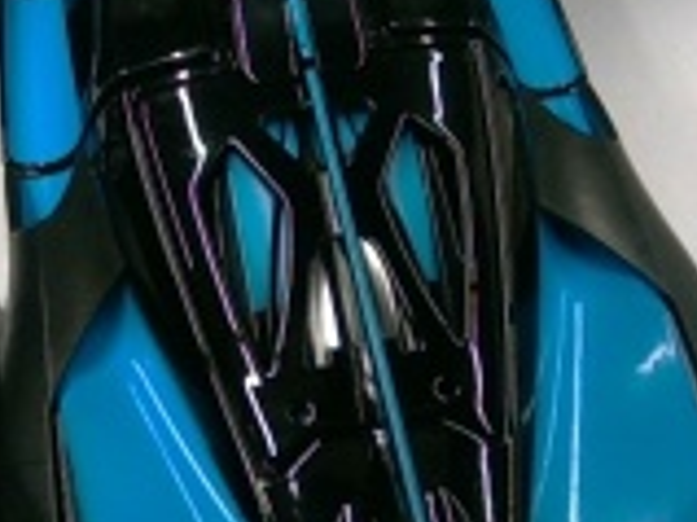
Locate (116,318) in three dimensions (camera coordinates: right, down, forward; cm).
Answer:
(-1.9, 0.5, 7.6)

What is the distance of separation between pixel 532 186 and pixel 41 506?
1.91 inches

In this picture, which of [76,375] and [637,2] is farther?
[637,2]

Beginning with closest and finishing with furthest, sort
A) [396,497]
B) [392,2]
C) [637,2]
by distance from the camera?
1. [396,497]
2. [392,2]
3. [637,2]

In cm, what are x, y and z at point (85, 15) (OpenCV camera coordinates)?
(-2.5, -2.3, 9.1)

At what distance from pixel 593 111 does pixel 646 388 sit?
0.090 ft

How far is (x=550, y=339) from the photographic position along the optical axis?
7.8 centimetres

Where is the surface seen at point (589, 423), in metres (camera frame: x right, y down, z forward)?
(0.018, 0.012, 0.074)

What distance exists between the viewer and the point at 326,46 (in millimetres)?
85

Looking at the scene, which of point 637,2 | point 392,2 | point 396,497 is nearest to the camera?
point 396,497

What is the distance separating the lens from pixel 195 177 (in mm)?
79

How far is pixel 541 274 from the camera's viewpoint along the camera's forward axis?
8.1 centimetres

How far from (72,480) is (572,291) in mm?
43

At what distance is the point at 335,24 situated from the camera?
0.09 meters

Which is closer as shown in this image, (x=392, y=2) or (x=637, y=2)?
(x=392, y=2)

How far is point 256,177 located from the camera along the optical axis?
0.260ft

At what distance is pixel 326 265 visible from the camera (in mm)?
76

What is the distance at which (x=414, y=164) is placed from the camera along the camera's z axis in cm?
8.2

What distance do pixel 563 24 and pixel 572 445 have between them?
0.04 meters

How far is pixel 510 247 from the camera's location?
0.08m

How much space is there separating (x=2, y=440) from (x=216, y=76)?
0.04 metres
